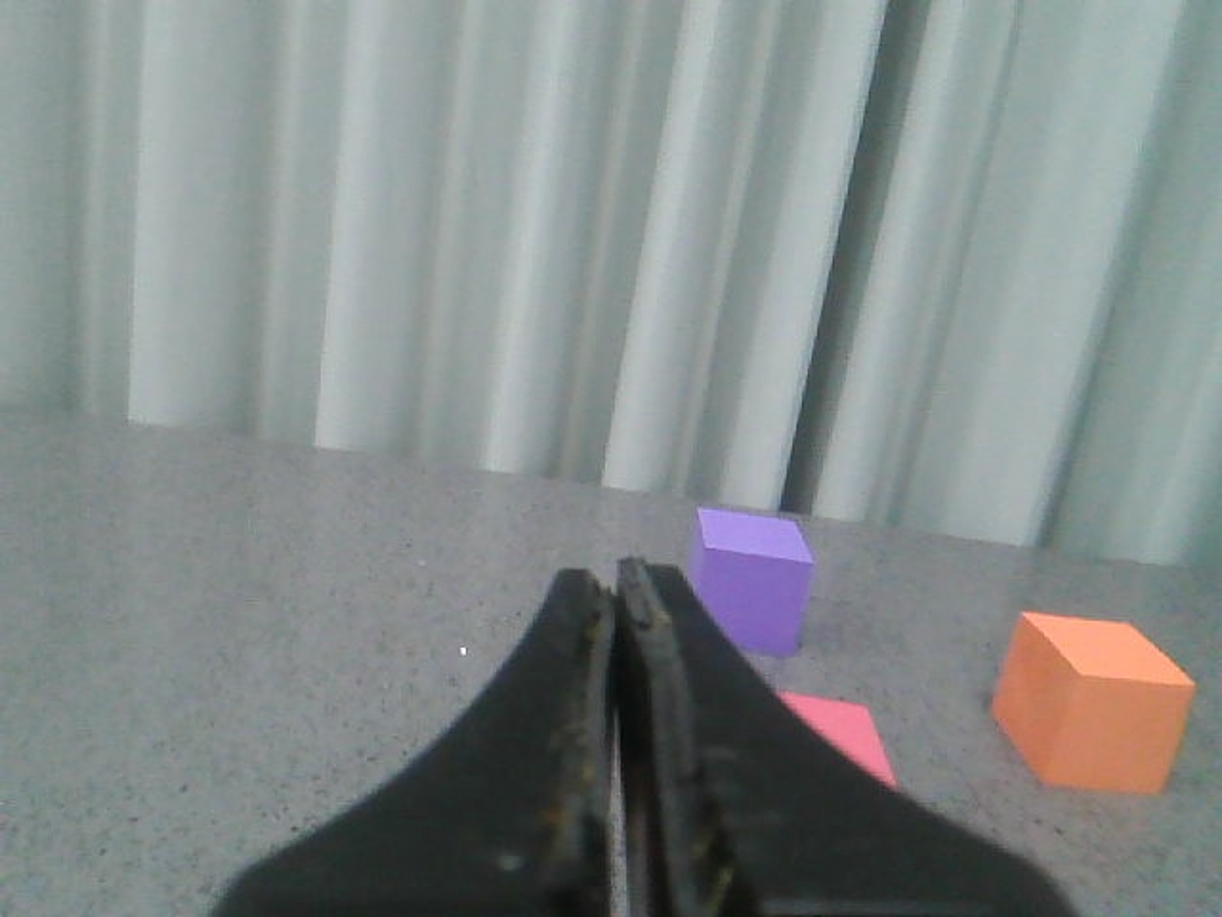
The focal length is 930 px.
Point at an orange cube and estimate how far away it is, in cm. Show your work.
Position in the image: (1093, 702)
Edge pixels: (1082, 787), (1103, 621)
Size in pixels = sqrt((1103 - 1082)^2 + (787 - 621)^2) = 167 px
Physical size ≈ 8.4 cm
Distance from the camera = focal length * physical size / size in pixels = 930 * 8.4 / 167 = 46.8 cm
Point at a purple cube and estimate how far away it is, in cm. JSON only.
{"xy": [753, 562], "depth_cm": 51.1}
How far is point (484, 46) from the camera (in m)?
0.689
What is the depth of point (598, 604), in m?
0.110
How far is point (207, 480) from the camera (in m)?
0.648
